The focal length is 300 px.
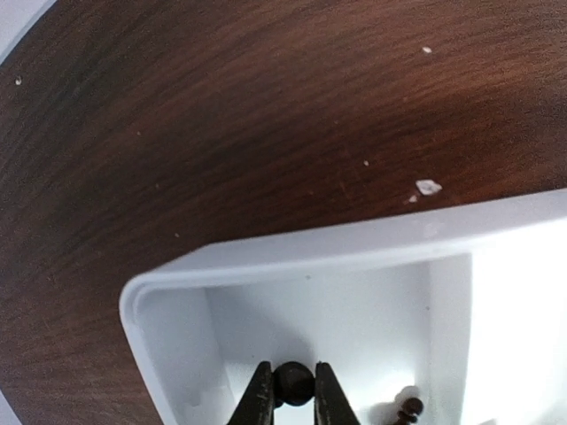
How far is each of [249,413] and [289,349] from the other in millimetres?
37

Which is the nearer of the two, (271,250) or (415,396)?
(271,250)

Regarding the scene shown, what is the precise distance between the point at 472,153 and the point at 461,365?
0.218 feet

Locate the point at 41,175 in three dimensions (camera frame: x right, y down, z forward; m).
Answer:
(-0.126, -0.023, 0.112)

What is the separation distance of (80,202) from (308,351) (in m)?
0.11

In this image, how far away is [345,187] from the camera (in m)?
0.09

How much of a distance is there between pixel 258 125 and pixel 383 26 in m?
0.06

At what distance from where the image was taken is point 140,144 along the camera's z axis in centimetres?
10.2

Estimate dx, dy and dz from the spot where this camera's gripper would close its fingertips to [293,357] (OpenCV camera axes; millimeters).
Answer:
(0, -4, 5)

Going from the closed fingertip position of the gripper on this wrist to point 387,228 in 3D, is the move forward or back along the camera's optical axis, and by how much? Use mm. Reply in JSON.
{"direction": "back", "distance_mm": 20}

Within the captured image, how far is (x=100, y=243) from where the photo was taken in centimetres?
11.0

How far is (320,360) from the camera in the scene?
0.10 m

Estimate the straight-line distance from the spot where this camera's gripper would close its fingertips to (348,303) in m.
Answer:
0.03

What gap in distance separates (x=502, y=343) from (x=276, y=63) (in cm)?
13.1

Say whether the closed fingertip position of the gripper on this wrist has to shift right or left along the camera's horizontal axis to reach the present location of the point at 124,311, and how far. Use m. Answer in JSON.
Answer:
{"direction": "left", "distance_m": 0.042}

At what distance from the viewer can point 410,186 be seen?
90 millimetres

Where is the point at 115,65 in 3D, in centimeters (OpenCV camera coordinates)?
(-7.5, -6.6, 10.0)

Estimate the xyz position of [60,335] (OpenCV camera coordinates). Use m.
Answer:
(-0.128, 0.063, 0.122)

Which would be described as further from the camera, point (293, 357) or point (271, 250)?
point (293, 357)

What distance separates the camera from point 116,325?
11.4cm

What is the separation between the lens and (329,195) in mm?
94

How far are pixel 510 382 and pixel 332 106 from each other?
0.426ft

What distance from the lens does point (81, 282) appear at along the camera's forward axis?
11.4cm

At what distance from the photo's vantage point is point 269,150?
0.313 ft
